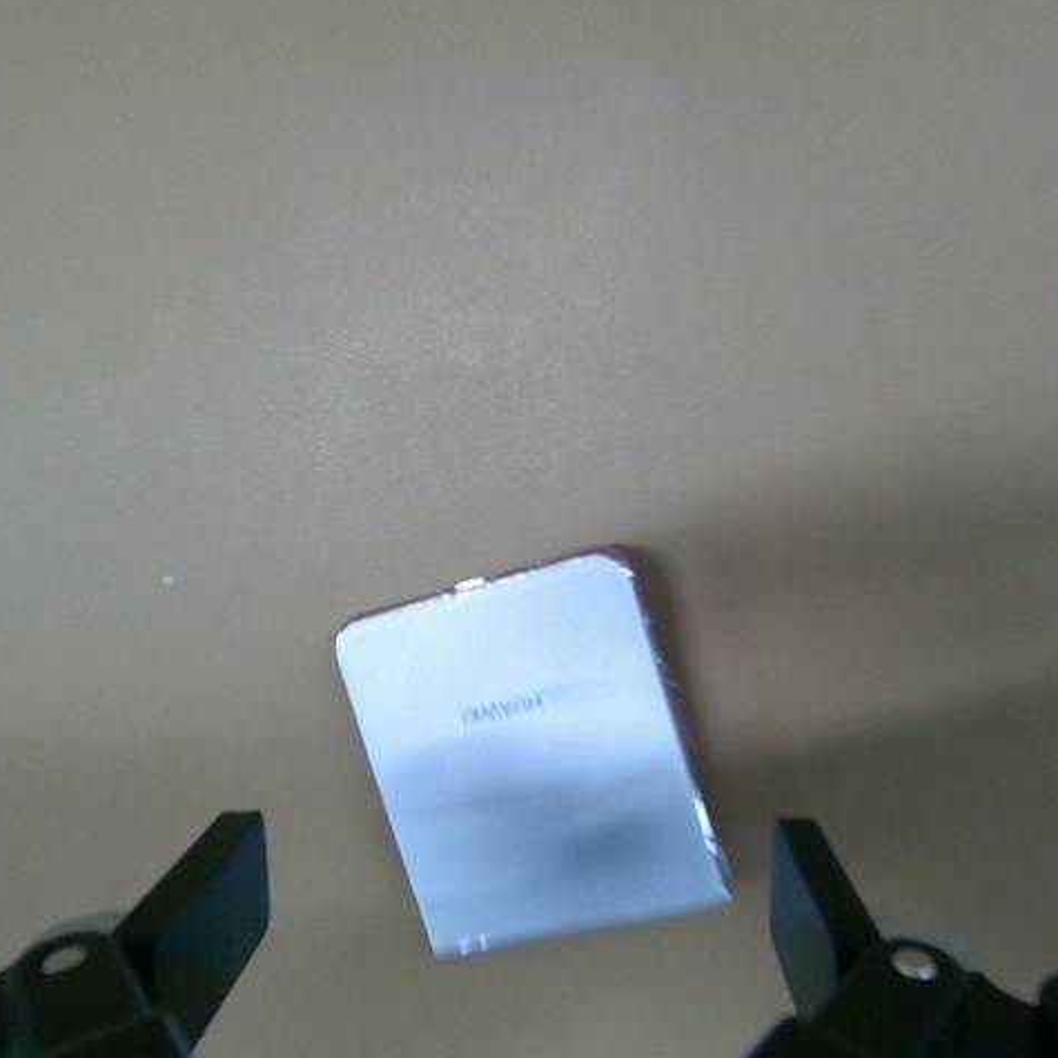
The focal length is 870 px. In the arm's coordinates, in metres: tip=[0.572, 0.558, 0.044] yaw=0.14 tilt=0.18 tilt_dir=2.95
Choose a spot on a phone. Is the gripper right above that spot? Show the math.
Phone: pixel (531, 749)
Going straight down, the gripper lands at: (559, 782)
Error right in the picture ≈ -0.006 m
Error up in the picture ≈ 0.008 m
Picture right, in the arm's axes = (cos(yaw), sin(yaw)) = (cos(0.14), sin(0.14)) = (0.990, 0.140)
Picture up, in the arm's axes = (-sin(yaw), cos(yaw)) = (-0.140, 0.990)
Move = error right × picture right + error up × picture up = -0.006 × (0.990, 0.140) + 0.008 × (-0.140, 0.990) = (-0.007, 0.007) m
New position = tip + move = (0.572, 0.558) + (-0.007, 0.007) = (0.565, 0.565) m
Length of the move = √((-0.007)² + 0.007²) = 0.010 m
Lined up (within 0.02 m)? 0.010 < 0.02, so yes
